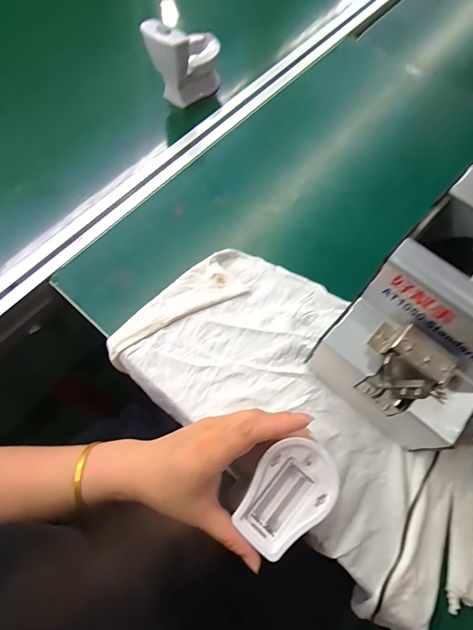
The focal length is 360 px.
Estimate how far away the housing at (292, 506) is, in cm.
28.7
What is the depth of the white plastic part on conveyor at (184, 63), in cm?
50.3
